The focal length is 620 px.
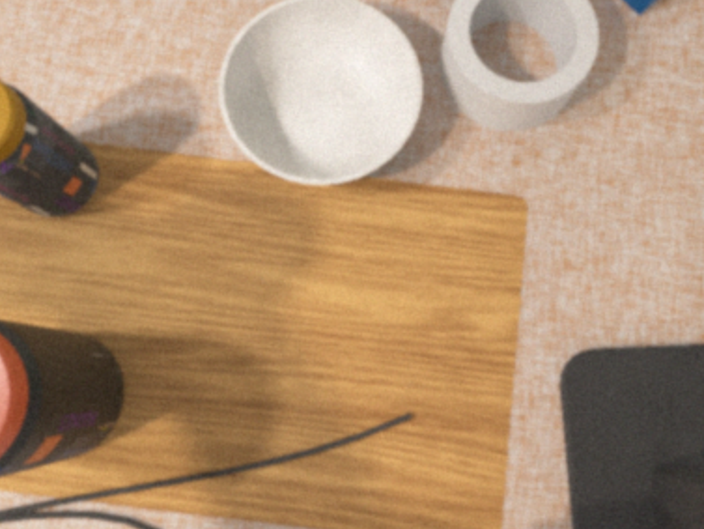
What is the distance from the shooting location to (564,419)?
0.42 m

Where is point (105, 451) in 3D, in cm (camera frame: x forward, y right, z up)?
(43.1, -16.7, -12.7)

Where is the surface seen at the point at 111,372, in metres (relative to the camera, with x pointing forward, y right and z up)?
(0.415, -0.157, -0.071)

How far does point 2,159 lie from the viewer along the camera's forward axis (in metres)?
0.36

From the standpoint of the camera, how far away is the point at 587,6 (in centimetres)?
43.2

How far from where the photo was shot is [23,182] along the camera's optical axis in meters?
0.39

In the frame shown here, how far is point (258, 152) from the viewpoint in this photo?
43.9 cm

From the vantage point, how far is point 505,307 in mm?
442

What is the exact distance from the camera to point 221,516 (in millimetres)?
421

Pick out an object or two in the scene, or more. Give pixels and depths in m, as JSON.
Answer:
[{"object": "bowl", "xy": [320, 88], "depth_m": 0.472}, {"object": "jar", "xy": [4, 142], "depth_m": 0.356}]

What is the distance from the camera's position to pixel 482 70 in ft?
1.40
